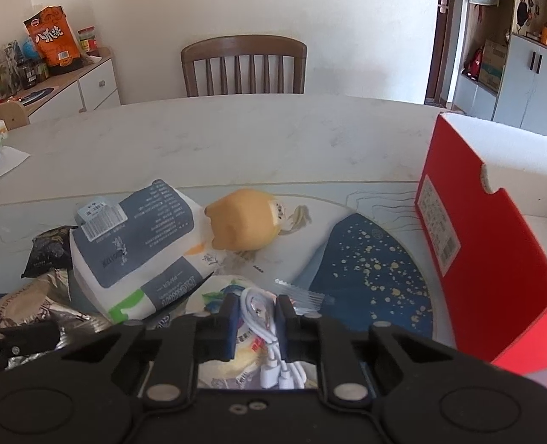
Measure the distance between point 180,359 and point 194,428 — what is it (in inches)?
0.92

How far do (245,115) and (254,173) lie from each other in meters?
0.17

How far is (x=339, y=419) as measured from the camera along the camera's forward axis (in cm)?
4.9

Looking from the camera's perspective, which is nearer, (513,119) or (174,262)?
(174,262)

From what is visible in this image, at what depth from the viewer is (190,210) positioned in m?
0.25

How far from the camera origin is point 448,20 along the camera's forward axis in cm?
223.7

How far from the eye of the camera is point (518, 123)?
1.77 meters

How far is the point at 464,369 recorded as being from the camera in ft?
0.18

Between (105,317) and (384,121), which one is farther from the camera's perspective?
(384,121)

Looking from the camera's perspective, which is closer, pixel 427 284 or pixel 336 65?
pixel 427 284

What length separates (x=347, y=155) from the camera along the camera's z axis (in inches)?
15.87

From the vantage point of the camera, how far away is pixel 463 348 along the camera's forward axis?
190mm

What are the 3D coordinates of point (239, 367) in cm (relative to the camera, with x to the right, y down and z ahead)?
(-1.8, 7.9, 16.1)

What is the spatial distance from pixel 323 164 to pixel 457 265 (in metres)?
0.21

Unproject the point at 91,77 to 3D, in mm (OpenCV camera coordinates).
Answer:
(-604, -493, 865)

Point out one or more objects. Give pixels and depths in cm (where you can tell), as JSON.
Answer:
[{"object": "orange toy", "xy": [244, 224], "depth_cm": 22.6}, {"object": "white coiled cable", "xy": [266, 332]}, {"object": "tissue pack", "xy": [138, 251], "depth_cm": 20.8}, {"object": "open red box", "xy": [475, 234], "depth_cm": 19.8}, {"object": "wooden chair", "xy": [244, 46], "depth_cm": 102.2}, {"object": "table", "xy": [223, 140], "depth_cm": 42.8}]

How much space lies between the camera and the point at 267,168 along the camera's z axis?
14.83 inches

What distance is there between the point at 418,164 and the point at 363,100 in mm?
230
